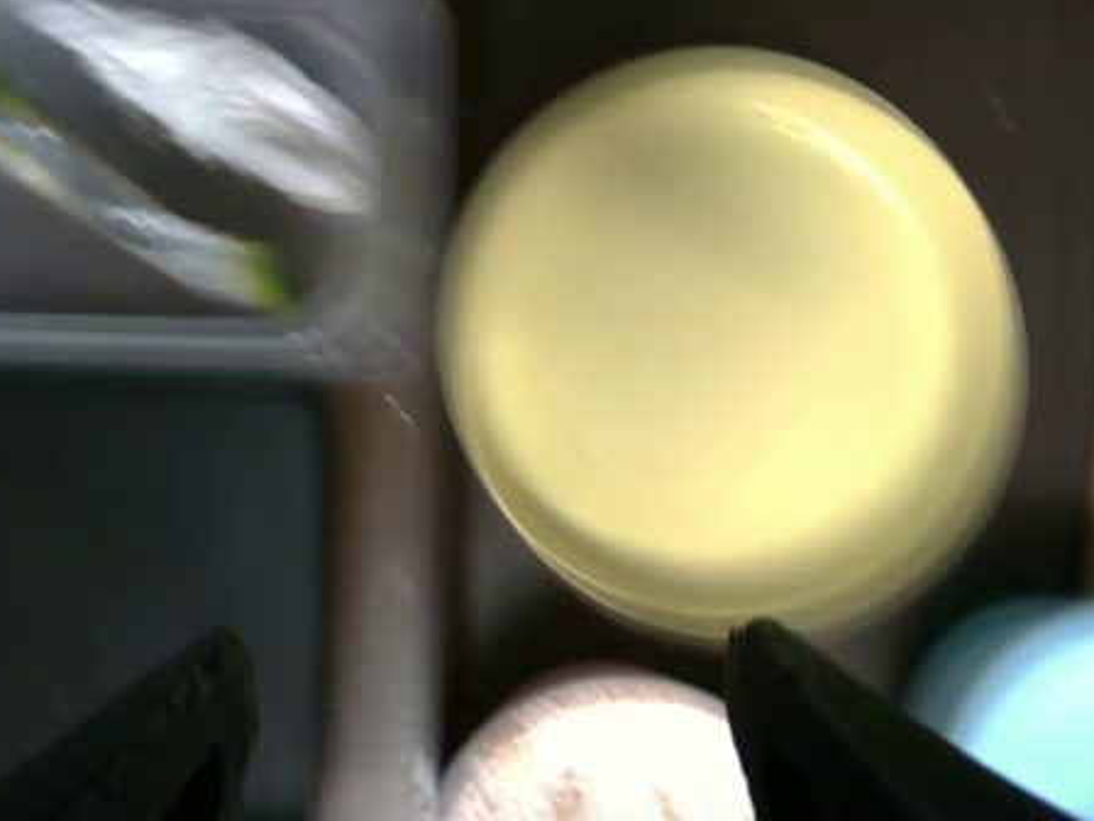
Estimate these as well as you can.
is the pale-yellow plate thinner than 30 cm across
Options: Yes | No
Answer: Yes
the depth at the pale-yellow plate?
Options: 45.1 cm | 27.4 cm | 16.6 cm | 10.1 cm
Answer: 27.4 cm
